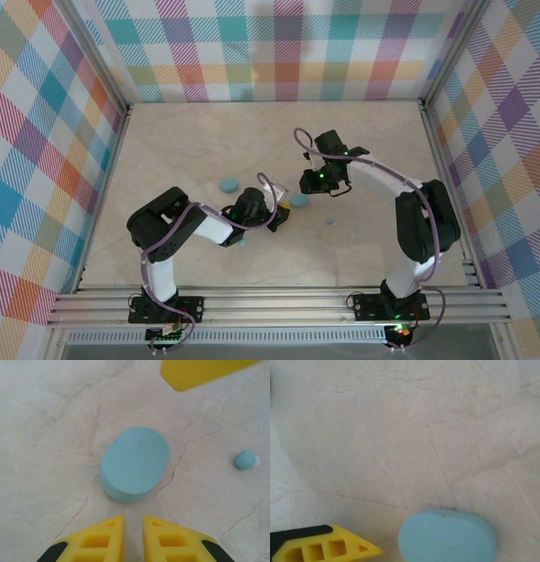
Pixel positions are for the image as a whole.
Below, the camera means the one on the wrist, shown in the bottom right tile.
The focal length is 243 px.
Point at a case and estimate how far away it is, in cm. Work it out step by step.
Position in the image: (447, 544)
Opposite edges: (398, 535), (496, 554)
Apparent span = sqrt((496 - 398)^2 + (554 - 535)^2) = 100 px
Real span: about 6.0 cm
Distance = focal length * real span / apparent span = 243 * 6.0 / 100 = 14.6 cm
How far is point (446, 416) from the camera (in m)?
0.154
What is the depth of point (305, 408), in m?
0.200
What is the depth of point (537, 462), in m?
0.137
